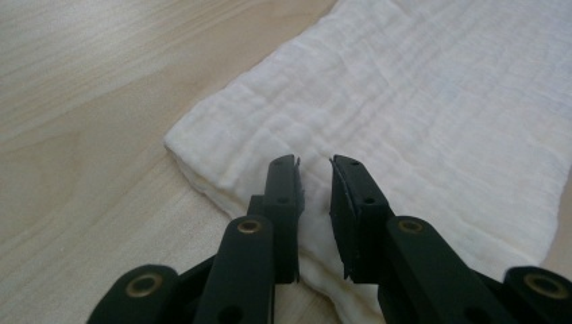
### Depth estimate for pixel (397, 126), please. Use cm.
About 12.7 cm.

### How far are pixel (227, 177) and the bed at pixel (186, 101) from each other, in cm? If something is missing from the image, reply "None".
None

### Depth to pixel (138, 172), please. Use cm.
About 11.6 cm.

